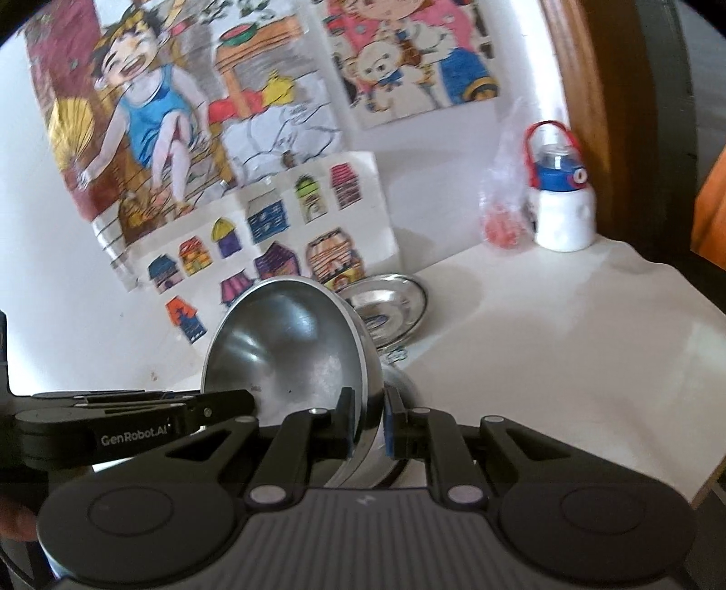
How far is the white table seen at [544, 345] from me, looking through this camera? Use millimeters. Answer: 343 millimeters
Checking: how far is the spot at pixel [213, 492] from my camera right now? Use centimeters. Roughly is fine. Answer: 5 centimeters
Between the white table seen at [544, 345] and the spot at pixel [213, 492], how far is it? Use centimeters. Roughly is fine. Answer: 37 centimeters
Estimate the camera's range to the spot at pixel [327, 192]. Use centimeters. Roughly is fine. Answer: 45 centimeters
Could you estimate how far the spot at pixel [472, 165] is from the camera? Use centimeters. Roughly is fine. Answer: 49 centimeters
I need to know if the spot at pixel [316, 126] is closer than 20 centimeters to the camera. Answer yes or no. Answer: no
